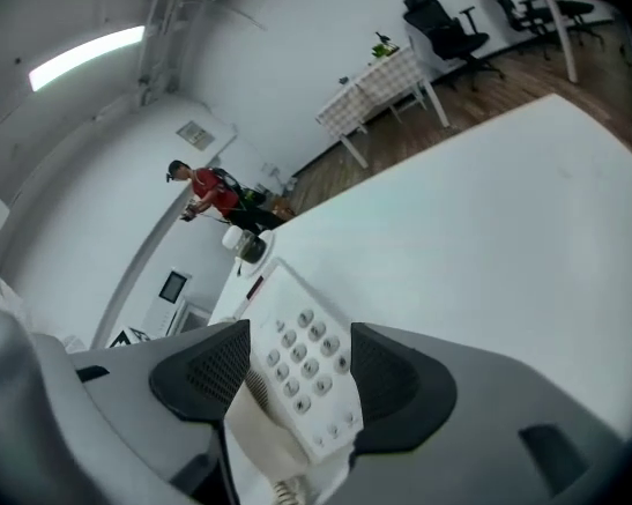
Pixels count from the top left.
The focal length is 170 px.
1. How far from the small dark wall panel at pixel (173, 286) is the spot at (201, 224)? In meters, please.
1.16 metres
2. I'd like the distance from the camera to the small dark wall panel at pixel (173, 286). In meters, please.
1.21 metres
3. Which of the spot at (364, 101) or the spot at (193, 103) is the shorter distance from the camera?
the spot at (364, 101)
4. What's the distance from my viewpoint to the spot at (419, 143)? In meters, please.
1.30 metres
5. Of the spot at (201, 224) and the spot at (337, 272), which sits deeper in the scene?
the spot at (201, 224)
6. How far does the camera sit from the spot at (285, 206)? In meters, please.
2.83 metres
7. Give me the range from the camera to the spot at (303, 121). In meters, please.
2.30 metres
